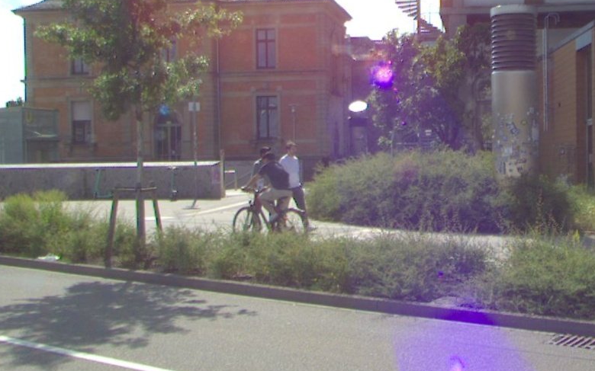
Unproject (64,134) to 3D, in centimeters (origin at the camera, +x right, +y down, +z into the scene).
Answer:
(-1478, -322, 5127)

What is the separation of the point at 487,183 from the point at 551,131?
44.7 ft

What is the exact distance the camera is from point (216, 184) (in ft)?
94.1

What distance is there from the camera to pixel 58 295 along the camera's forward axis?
986 centimetres

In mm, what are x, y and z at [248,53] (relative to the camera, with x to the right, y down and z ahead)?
(-2961, -7955, 47832)

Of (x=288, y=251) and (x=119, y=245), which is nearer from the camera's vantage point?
(x=288, y=251)

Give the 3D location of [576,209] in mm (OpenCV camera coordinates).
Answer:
(5164, 439, 13323)

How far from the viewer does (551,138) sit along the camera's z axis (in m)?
27.0

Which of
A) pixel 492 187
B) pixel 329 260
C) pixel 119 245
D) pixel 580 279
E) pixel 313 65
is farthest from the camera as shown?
pixel 313 65

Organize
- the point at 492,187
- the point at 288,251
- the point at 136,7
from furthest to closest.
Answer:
1. the point at 492,187
2. the point at 136,7
3. the point at 288,251

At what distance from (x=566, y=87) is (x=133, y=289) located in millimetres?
18641

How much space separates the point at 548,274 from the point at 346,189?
9815mm

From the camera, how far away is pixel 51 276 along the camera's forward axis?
11592 mm

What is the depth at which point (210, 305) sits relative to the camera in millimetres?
8982

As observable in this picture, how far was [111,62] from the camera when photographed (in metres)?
12.3

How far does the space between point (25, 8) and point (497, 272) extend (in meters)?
48.5

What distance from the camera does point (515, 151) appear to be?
14.4 m

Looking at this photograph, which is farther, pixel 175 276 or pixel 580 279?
pixel 175 276

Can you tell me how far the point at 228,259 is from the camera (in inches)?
409

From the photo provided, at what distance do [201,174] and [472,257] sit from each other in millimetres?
20367

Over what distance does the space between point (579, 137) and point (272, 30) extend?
28.0 meters

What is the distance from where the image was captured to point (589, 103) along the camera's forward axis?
22.7 meters

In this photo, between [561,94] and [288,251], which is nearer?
[288,251]
